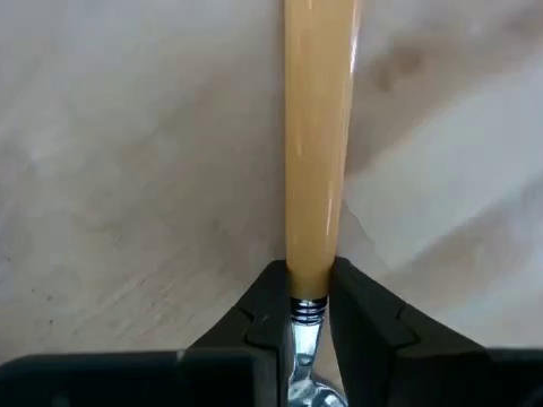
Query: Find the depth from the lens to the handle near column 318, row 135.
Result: 8 centimeters
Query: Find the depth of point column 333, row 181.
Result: 8 centimeters
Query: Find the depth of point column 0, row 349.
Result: 10 centimeters
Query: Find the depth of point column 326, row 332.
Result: 10 centimeters
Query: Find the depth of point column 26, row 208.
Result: 9 centimeters
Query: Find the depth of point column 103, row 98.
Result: 8 centimeters
